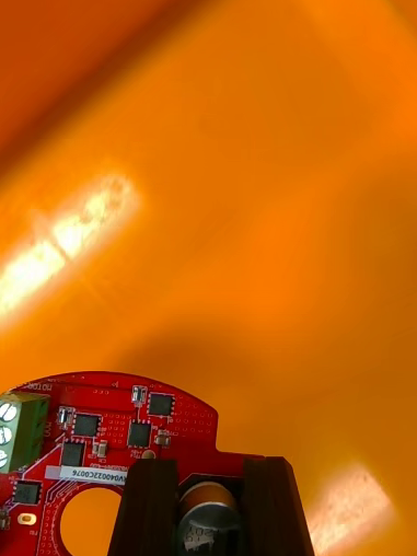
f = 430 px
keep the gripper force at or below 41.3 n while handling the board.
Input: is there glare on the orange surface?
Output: yes, there are bright reflections on it.
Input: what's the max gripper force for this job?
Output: 41.3 n
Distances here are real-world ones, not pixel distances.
Input: Distance, pixel (4,340) to pixel (55,413)? A rough figure will do. Use a full sentence.
Output: Going straight from pixel (4,340) to pixel (55,413) covers 0.07 meters.
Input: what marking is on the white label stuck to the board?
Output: it has a printed black serial code made of letters and numbers.
Input: Please determine whether the round component @ (210,533) is closer to the camera than pixel (4,340).
Output: yes
Input: Pixel (200,358) to pixel (125,103), how far? A rough figure will do. Use a full sentence.
Output: distance from pixel (200,358) to pixel (125,103) is roughly 0.10 meters
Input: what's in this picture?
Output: a red circuit board with small chips and a green connector sits at the bottom left on a shiny orange surface, with dark gripper fingers at the bottom edge.
Input: Find the distance between pixel (359,196) and the round component @ (210,533). A rough figure will do. Use a full sentence.
Output: A straight line from pixel (359,196) to the round component @ (210,533) would be 0.12 meters long.
